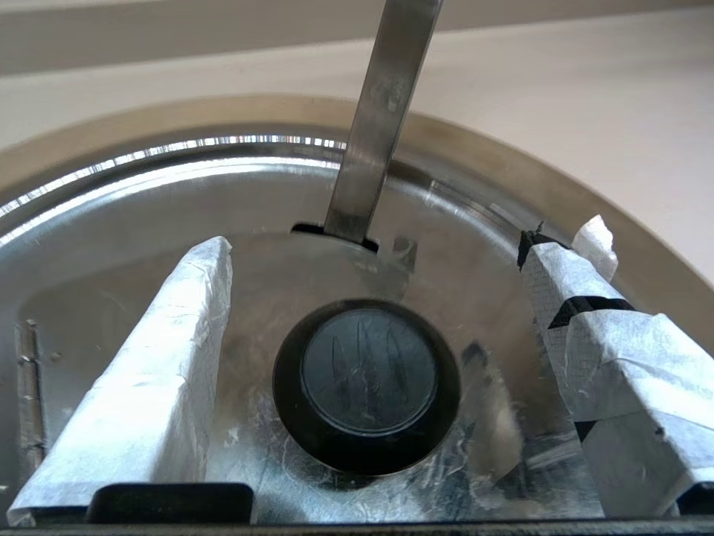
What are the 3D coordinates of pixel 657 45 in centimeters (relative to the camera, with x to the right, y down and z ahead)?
(15.3, -11.4, 24.7)

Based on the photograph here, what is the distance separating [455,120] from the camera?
8.17 inches

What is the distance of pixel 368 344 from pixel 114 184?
0.117 meters

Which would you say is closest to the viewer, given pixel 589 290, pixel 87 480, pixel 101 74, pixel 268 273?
pixel 87 480

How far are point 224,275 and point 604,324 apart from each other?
78 mm

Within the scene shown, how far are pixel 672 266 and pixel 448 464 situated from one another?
0.100 m

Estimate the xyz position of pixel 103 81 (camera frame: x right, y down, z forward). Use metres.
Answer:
(-0.116, -0.085, 0.213)

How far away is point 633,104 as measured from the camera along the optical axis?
21.8 cm

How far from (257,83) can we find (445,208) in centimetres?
11.0

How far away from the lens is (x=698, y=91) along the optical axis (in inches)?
8.86

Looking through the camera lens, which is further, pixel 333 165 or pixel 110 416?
pixel 333 165

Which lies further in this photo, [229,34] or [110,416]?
[229,34]

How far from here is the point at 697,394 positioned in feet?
0.236

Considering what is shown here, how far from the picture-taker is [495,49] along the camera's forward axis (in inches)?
9.44

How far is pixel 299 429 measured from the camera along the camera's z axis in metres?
0.104

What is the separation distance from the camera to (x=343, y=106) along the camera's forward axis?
20.0 cm

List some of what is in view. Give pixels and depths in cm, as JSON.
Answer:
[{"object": "black knob", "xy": [368, 383], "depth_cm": 10.6}, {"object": "steel ladle handle", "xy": [383, 111], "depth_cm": 14.2}, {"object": "lid", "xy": [108, 215], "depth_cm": 16.5}]

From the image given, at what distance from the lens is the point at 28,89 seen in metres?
0.207
